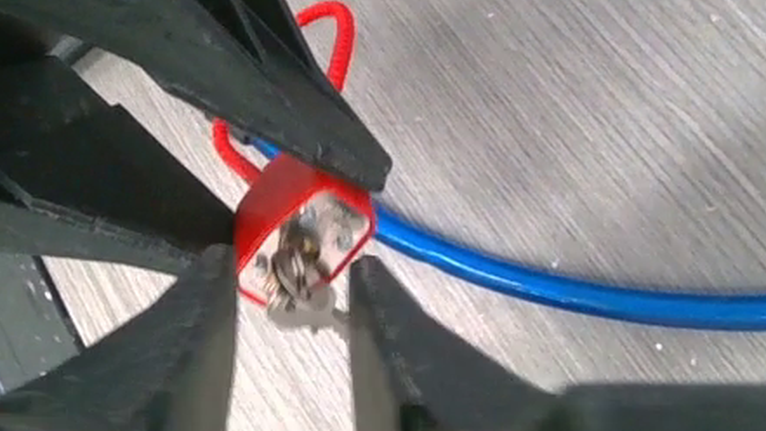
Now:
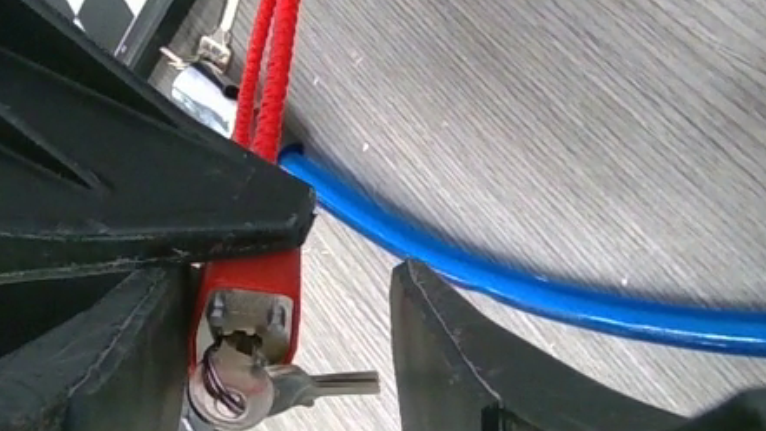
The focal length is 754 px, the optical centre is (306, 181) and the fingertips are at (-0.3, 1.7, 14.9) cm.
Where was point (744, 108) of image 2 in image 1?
[669, 137]
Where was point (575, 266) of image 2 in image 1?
[514, 248]
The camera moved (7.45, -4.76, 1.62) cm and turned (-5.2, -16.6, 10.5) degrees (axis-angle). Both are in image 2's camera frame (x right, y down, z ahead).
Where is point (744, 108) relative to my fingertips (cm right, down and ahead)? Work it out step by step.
In image 1: (669, 137)
Lens distortion: small
Without the rotation = (669, 137) rotated by (5.2, 16.6, -10.5) degrees = (974, -54)
Parallax in x = 974 - 744 = 230 px
Pixels from centre = 974 - 306 = 668 px
Depth = (focal length * move right - pixels from centre * move ahead) / parallax = (754 * 7.45 - 668 * 1.62) / 230 = (5617.3 - 1082.16) / 230 = 4535.14 / 230 = 19.7 cm
Right of the camera: about 11.6 cm
Down from the camera: about -1.9 cm
From the fingertips = (right, down, depth) - fingertips = (11.6, -1.9, 19.7) - (-0.3, 1.7, 14.9) = (11.9, -3.6, 4.8) cm
Between the fingers? no
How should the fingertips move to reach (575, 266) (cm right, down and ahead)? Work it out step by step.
In image 1: (514, 248)
Lens distortion: small
Without the rotation = (514, 248) rotated by (5.2, 16.6, -10.5) degrees = (780, 118)
Parallax in x = 780 - 575 = 205 px
Pixels from centre = 780 - 306 = 474 px
Depth = (focal length * move right - pixels from centre * move ahead) / parallax = (754 * 7.45 - 474 * 1.62) / 205 = (5617.3 - 767.88) / 205 = 4849.42 / 205 = 23.7 cm
Right of the camera = (x - centre x) * depth / focal length = (575 - 306) * 23.7 / 754 = 8.5 cm
Down from the camera = (y - centre y) * depth / focal length = (266 - 181) * 23.7 / 754 = 2.7 cm
From the fingertips = (right, down, depth) - fingertips = (8.5, 2.7, 23.7) - (-0.3, 1.7, 14.9) = (8.8, 1.0, 8.8) cm
Between the fingers? no
